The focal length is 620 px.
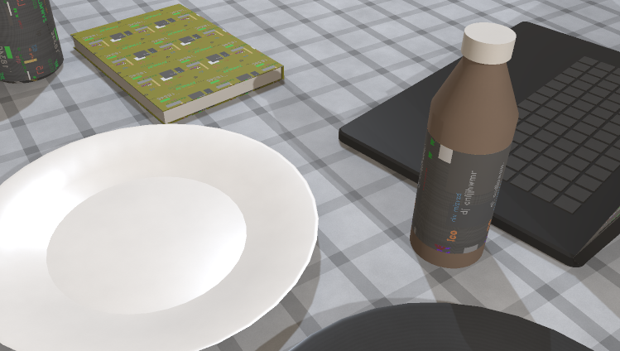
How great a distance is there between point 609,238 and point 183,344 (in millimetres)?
288

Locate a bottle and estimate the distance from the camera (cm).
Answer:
[466, 151], 38.8 cm

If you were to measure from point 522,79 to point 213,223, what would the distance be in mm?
370

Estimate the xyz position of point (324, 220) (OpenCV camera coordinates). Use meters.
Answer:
(0.011, 0.036, 0.489)

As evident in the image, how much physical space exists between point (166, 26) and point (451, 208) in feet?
1.49

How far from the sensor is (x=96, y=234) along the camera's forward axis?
466 millimetres

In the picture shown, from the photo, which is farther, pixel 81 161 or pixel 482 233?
pixel 81 161

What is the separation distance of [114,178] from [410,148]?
0.844 feet

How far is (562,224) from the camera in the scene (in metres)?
0.47

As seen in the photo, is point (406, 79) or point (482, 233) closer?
point (482, 233)

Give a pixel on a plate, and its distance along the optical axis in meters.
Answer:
[136, 246], 0.457 meters

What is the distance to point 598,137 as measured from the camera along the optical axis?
0.57 m

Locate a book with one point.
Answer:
(176,61)

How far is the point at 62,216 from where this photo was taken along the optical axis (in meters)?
0.48

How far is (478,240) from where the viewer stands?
0.44 meters

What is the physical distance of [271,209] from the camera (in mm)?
482

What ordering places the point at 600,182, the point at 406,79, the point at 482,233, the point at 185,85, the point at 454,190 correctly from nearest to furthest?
the point at 454,190 → the point at 482,233 → the point at 600,182 → the point at 185,85 → the point at 406,79

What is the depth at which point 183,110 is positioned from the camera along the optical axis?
1.966ft

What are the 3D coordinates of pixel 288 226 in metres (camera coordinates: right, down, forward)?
(-0.016, 0.038, 0.462)

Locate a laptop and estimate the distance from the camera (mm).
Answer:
[554,144], 555 mm

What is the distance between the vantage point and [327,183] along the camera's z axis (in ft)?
1.73
